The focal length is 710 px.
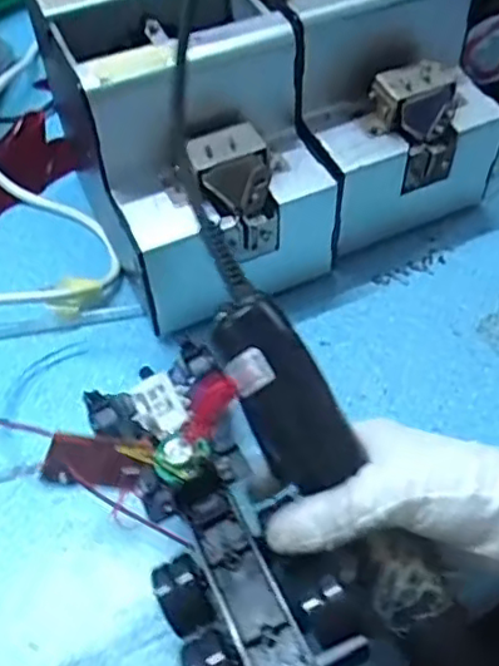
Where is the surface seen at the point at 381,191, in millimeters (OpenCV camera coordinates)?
(84, -90, 448)

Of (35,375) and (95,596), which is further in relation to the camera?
(35,375)

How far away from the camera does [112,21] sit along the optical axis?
43.9cm

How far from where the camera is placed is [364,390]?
41.7 centimetres

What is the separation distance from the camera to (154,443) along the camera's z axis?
1.101 feet

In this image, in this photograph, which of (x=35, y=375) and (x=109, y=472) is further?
(x=35, y=375)

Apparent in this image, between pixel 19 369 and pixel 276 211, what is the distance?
18.4cm

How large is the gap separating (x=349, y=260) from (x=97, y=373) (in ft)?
0.589

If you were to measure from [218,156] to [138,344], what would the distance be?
0.129m

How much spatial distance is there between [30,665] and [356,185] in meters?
0.316

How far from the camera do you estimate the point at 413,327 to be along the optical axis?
17.55 inches

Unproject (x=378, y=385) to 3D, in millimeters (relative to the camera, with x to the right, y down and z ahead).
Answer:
(76, 31, 419)

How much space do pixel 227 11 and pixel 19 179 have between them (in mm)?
199

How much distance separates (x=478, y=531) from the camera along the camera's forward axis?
0.968 feet

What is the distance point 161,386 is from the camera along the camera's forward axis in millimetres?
372

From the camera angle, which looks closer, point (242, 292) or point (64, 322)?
point (242, 292)

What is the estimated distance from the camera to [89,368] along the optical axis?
436mm

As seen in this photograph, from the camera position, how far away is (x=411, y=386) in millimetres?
418

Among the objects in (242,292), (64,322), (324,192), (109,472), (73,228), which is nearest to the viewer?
(109,472)

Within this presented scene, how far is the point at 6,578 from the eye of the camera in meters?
0.353

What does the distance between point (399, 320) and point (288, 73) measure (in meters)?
0.164

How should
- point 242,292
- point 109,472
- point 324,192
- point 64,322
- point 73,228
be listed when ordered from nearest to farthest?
point 109,472, point 242,292, point 324,192, point 64,322, point 73,228

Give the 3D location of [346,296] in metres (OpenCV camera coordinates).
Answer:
(0.064, -0.024, 0.463)
